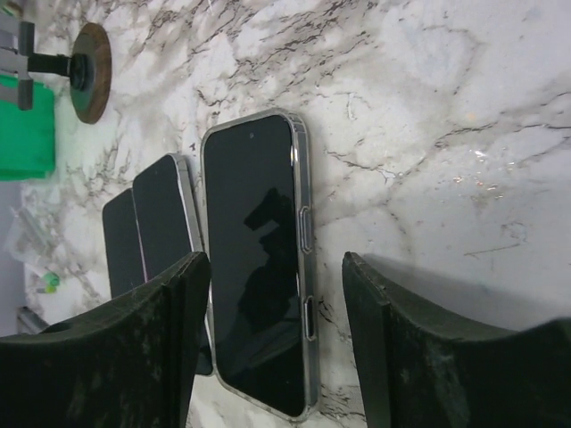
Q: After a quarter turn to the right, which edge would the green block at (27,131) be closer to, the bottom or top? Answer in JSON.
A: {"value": "top"}
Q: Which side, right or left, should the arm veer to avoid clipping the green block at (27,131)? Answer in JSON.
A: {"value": "right"}
